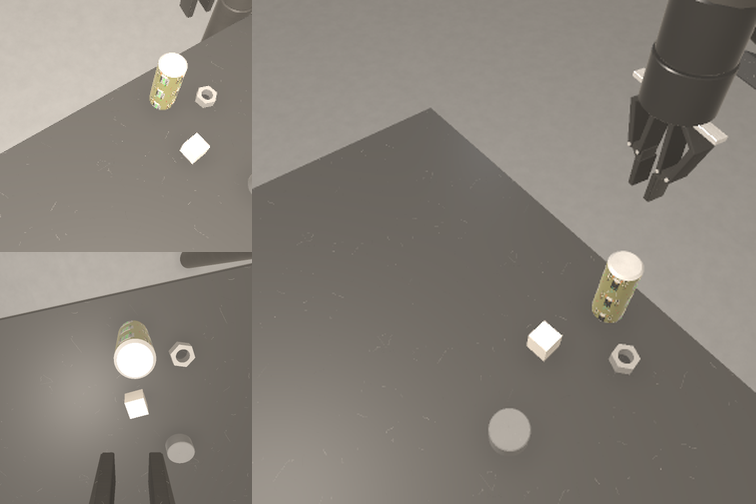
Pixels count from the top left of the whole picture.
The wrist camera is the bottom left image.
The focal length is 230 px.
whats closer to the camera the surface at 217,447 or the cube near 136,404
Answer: the cube near 136,404
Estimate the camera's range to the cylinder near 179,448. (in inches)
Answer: about 18 in
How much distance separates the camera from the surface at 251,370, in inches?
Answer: about 17 in
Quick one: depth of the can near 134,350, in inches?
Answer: about 11 in
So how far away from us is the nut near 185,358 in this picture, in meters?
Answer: about 0.41 m
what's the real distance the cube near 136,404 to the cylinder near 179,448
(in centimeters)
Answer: about 14 cm
